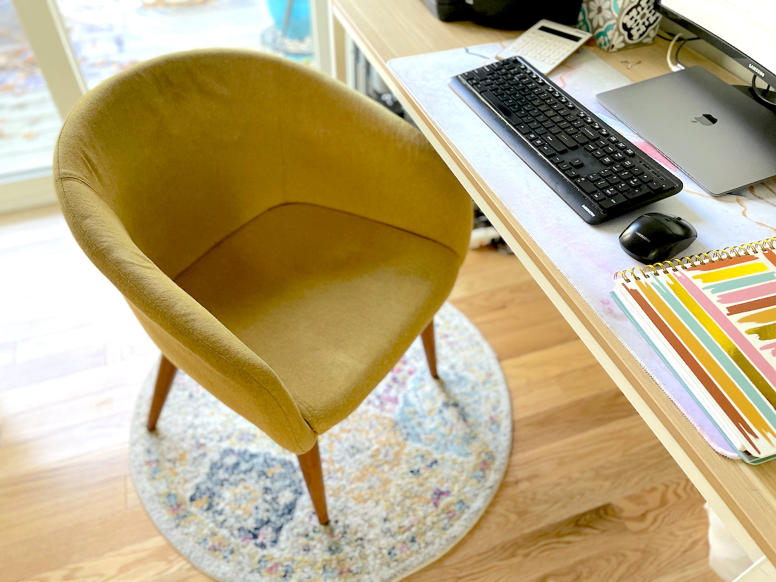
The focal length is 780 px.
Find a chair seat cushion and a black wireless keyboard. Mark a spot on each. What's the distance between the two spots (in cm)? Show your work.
Chair seat cushion: pixel (322, 299), depth ~ 131.8 cm
Black wireless keyboard: pixel (564, 140), depth ~ 116.4 cm
Difference across the image ~ 44.4 cm
Depth difference = 131.8 - 116.4 = 15.4 cm
Straight-line distance = sqrt(difference across the image**2 + depth difference**2) = sqrt(44.4**2 + 15.4**2) = 47.0 cm
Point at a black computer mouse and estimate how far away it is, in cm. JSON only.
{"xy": [656, 237], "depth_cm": 101.7}
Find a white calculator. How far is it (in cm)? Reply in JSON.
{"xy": [546, 44], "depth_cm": 138.9}
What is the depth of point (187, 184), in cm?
129.1
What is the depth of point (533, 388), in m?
1.681
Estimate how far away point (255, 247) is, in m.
1.393
